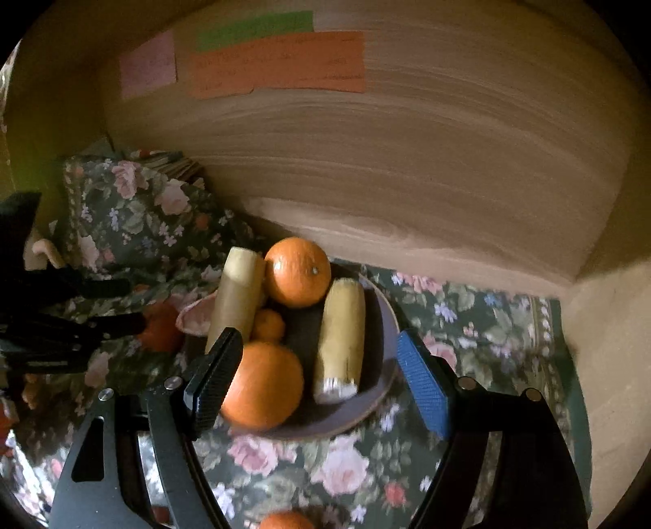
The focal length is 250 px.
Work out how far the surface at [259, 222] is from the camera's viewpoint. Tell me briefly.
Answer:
In this image, the depth of the surface at [259, 222] is roughly 32.9 cm.
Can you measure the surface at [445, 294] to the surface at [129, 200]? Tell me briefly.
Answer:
The real-world distance between the surface at [445, 294] and the surface at [129, 200] is approximately 38.0 cm.
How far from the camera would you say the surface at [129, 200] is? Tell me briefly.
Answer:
The z-distance from the camera to the surface at [129, 200] is 22.1 cm.
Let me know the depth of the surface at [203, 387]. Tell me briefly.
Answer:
From where the picture was taken, the surface at [203, 387] is about 7.0 cm away.
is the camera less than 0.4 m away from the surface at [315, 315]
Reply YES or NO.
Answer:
YES
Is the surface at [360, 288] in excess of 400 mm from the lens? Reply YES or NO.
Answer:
NO
